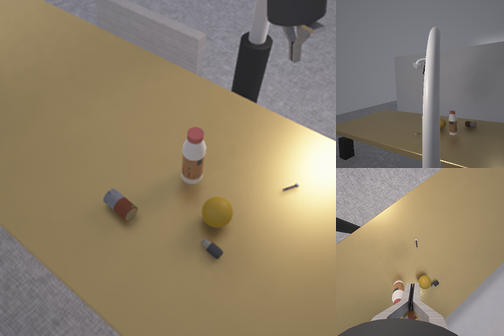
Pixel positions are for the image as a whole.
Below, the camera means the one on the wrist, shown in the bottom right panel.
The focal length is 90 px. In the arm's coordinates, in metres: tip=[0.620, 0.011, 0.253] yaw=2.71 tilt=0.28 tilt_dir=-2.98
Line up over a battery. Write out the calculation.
Battery: pixel (411, 315)
Spot straight below the gripper: (403, 254)
Gap right in the picture ≈ 0.023 m
Gap up in the picture ≈ -0.270 m
Picture right, in the arm's axes = (cos(yaw), sin(yaw)) = (cos(2.71), sin(2.71)) = (-0.908, 0.418)
Picture up, in the arm's axes = (-sin(yaw), cos(yaw)) = (-0.418, -0.908)
Move = gap right · picture right + gap up · picture up = 0.023 · (-0.908, 0.418) + (-0.270) · (-0.418, -0.908) = (0.092, 0.255) m
New position = tip + move = (0.620, 0.011) + (0.092, 0.255) = (0.712, 0.266) m
Distance to move = √(0.092² + 0.255²) = 0.271 m
Lined up already (within 0.02 m)? 0.271 ≥ 0.02, so no
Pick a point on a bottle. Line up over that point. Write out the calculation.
Bottle: pixel (398, 291)
Spot straight below the gripper: (403, 254)
Gap right in the picture ≈ -0.027 m
Gap up in the picture ≈ -0.113 m
Picture right, in the arm's axes = (cos(yaw), sin(yaw)) = (cos(2.71), sin(2.71)) = (-0.908, 0.418)
Picture up, in the arm's axes = (-sin(yaw), cos(yaw)) = (-0.418, -0.908)
Move = gap right · picture right + gap up · picture up = -0.027 · (-0.908, 0.418) + (-0.113) · (-0.418, -0.908) = (0.072, 0.091) m
New position = tip + move = (0.620, 0.011) + (0.072, 0.091) = (0.692, 0.102) m
Distance to move = √(0.072² + 0.091²) = 0.116 m
Lined up already (within 0.02 m)? 0.116 ≥ 0.02, so no
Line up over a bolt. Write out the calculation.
Bolt: pixel (416, 243)
Spot straight below the gripper: (403, 254)
Gap right in the picture ≈ 0.056 m
Gap up in the picture ≈ 0.048 m
Picture right, in the arm's axes = (cos(yaw), sin(yaw)) = (cos(2.71), sin(2.71)) = (-0.908, 0.418)
Picture up, in the arm's axes = (-sin(yaw), cos(yaw)) = (-0.418, -0.908)
Move = gap right · picture right + gap up · picture up = 0.056 · (-0.908, 0.418) + 0.048 · (-0.418, -0.908) = (-0.071, -0.020) m
New position = tip + move = (0.620, 0.011) + (-0.071, -0.020) = (0.549, -0.009) m
Distance to move = √((-0.071)² + (-0.020)²) = 0.074 m
Lined up already (within 0.02 m)? 0.074 ≥ 0.02, so no
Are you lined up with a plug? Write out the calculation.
Plug: pixel (435, 284)
Spot straight below the gripper: (403, 254)
Gap right in the picture ≈ 0.139 m
Gap up in the picture ≈ -0.145 m
Picture right, in the arm's axes = (cos(yaw), sin(yaw)) = (cos(2.71), sin(2.71)) = (-0.908, 0.418)
Picture up, in the arm's axes = (-sin(yaw), cos(yaw)) = (-0.418, -0.908)
Move = gap right · picture right + gap up · picture up = 0.139 · (-0.908, 0.418) + (-0.145) · (-0.418, -0.908) = (-0.066, 0.190) m
New position = tip + move = (0.620, 0.011) + (-0.066, 0.190) = (0.554, 0.201) m
Distance to move = √((-0.066)² + 0.190²) = 0.201 m
Lined up (within 0.02 m)? 0.201 ≥ 0.02, so no
